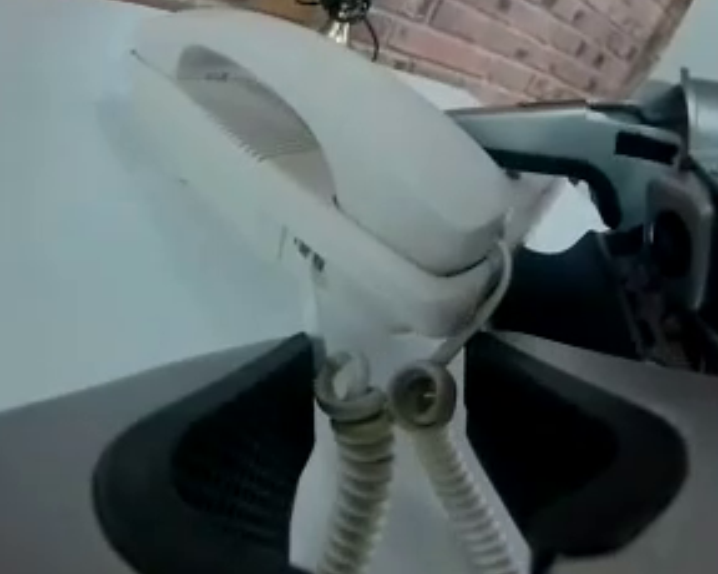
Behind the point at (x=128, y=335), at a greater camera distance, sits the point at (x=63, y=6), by 12.8 centimeters.
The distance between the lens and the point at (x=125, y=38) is 28.0 centimeters.
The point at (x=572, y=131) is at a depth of 11.2 centimeters.
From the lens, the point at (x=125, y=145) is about 20.5 centimeters away.
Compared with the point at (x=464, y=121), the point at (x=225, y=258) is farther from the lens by 6.2 centimeters.
